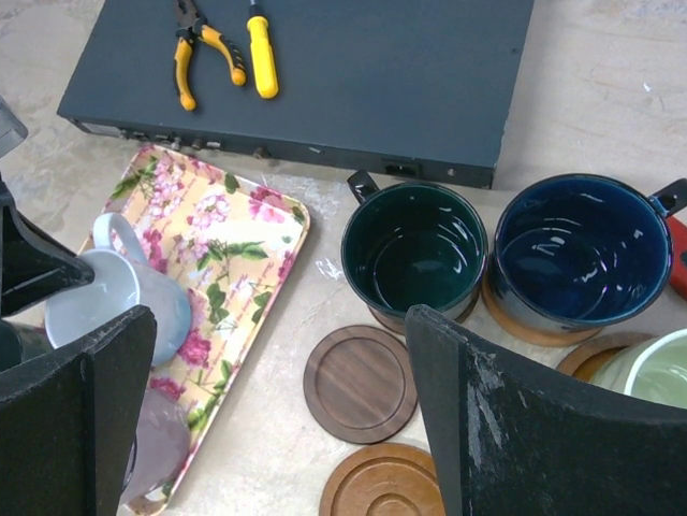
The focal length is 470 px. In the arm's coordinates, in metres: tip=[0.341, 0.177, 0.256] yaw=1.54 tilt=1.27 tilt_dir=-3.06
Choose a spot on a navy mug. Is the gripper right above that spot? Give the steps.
Navy mug: at (581, 255)
Going straight down, the gripper lands at: (383, 386)
Error right in the image ≈ 0.147 m
Error up in the image ≈ 0.083 m
Image right, in the arm's axes = (cos(yaw), sin(yaw)) = (cos(1.54), sin(1.54)) = (0.031, 1.000)
Image up, in the arm's axes = (-sin(yaw), cos(yaw)) = (-1.000, 0.031)
Move = error right * image right + error up * image up = 0.147 * (0.031, 1.000) + 0.083 * (-1.000, 0.031) = (-0.078, 0.150) m
Target = tip + move = (0.341, 0.177) + (-0.078, 0.150) = (0.263, 0.327) m
Length of the move = sqrt((-0.078)^2 + 0.150^2) = 0.169 m
Lined up (within 0.02 m)? 0.169 >= 0.02, so no
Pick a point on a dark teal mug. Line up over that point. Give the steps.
Dark teal mug: at (417, 237)
Going straight down, the gripper lands at: (383, 386)
Error right in the image ≈ 0.037 m
Error up in the image ≈ 0.109 m
Image right, in the arm's axes = (cos(yaw), sin(yaw)) = (cos(1.54), sin(1.54)) = (0.031, 1.000)
Image up, in the arm's axes = (-sin(yaw), cos(yaw)) = (-1.000, 0.031)
Move = error right * image right + error up * image up = 0.037 * (0.031, 1.000) + 0.109 * (-1.000, 0.031) = (-0.108, 0.040) m
Target = tip + move = (0.341, 0.177) + (-0.108, 0.040) = (0.233, 0.217) m
Length of the move = sqrt((-0.108)^2 + 0.040^2) = 0.115 m
Already lined up (within 0.02 m)? 0.115 >= 0.02, so no
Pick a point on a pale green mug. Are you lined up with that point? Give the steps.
Pale green mug: at (672, 370)
Going straight down, the gripper lands at: (383, 386)
Error right in the image ≈ 0.187 m
Error up in the image ≈ 0.003 m
Image right, in the arm's axes = (cos(yaw), sin(yaw)) = (cos(1.54), sin(1.54)) = (0.031, 1.000)
Image up, in the arm's axes = (-sin(yaw), cos(yaw)) = (-1.000, 0.031)
Move = error right * image right + error up * image up = 0.187 * (0.031, 1.000) + 0.003 * (-1.000, 0.031) = (0.003, 0.187) m
Target = tip + move = (0.341, 0.177) + (0.003, 0.187) = (0.344, 0.364) m
Length of the move = sqrt(0.003^2 + 0.187^2) = 0.187 m
Lined up (within 0.02 m)? 0.187 >= 0.02, so no
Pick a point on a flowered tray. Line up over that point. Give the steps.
Flowered tray: at (220, 228)
Going straight down, the gripper lands at: (383, 386)
Error right in the image ≈ -0.140 m
Error up in the image ≈ 0.149 m
Image right, in the arm's axes = (cos(yaw), sin(yaw)) = (cos(1.54), sin(1.54)) = (0.031, 1.000)
Image up, in the arm's axes = (-sin(yaw), cos(yaw)) = (-1.000, 0.031)
Move = error right * image right + error up * image up = -0.140 * (0.031, 1.000) + 0.149 * (-1.000, 0.031) = (-0.153, -0.135) m
Target = tip + move = (0.341, 0.177) + (-0.153, -0.135) = (0.188, 0.042) m
Length of the move = sqrt((-0.153)^2 + (-0.135)^2) = 0.204 m
Already lined up (within 0.02 m)? 0.204 >= 0.02, so no
